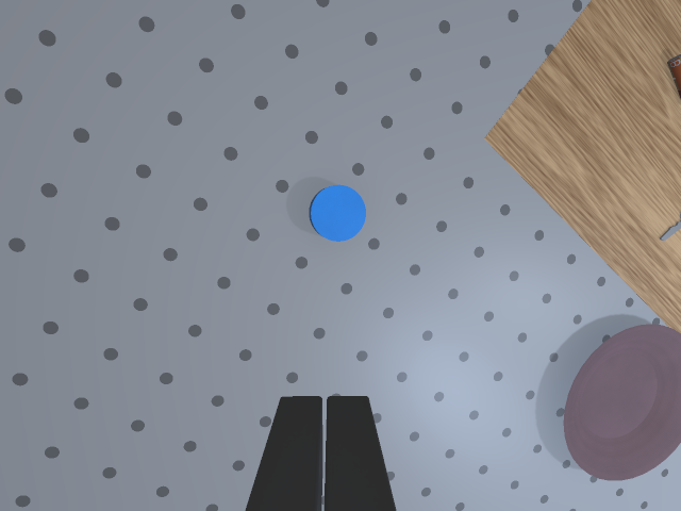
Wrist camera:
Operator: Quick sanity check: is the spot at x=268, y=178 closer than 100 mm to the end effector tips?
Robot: No.
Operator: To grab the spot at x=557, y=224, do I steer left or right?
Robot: Should be right.
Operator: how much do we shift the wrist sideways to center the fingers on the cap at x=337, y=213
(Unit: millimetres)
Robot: 6 mm to the right.
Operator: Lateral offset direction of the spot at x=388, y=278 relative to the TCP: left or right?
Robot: Right!
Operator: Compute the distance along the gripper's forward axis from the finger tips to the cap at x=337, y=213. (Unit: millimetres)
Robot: 232 mm forward.
